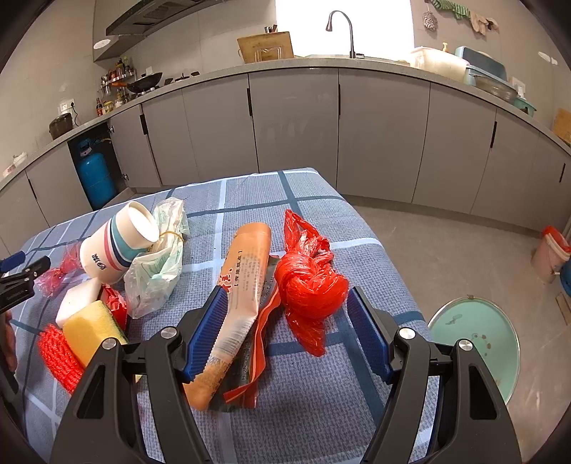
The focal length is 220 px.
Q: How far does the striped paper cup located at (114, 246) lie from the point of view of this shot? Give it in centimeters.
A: about 17.1 centimeters
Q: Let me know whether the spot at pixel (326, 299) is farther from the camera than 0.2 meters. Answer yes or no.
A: no
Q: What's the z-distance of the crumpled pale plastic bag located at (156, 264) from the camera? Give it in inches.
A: about 7.4 inches
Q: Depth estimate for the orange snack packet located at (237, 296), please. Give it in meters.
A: about 0.164 meters
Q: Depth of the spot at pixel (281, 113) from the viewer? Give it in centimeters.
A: about 95.4 centimeters
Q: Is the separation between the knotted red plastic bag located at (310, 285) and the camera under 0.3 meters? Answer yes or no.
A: yes
